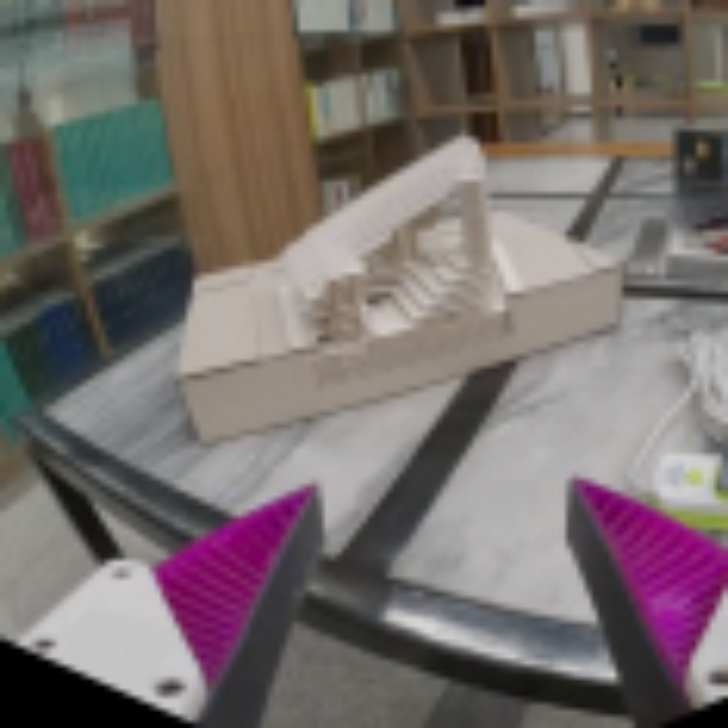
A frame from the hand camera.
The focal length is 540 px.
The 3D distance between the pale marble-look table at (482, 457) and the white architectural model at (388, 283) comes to 0.27 meters.
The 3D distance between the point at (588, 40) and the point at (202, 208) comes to 2.18 meters.
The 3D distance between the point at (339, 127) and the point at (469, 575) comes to 2.47 meters.
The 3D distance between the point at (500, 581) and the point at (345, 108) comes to 2.54 meters.
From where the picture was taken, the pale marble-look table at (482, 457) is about 0.51 meters away.
